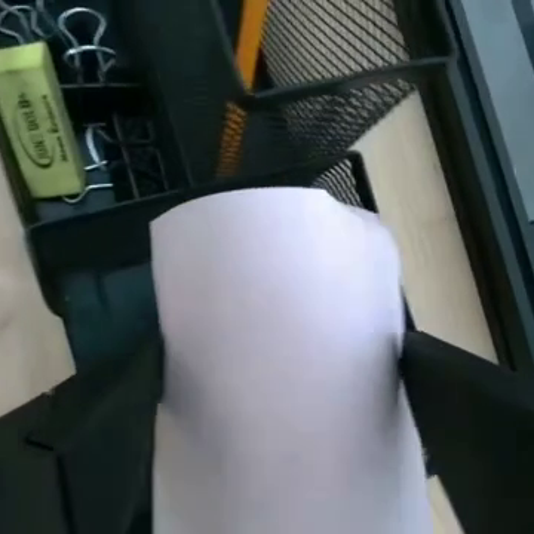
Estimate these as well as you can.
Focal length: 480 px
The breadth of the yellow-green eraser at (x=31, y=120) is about 21 millimetres.
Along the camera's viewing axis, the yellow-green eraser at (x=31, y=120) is 158 millimetres out.
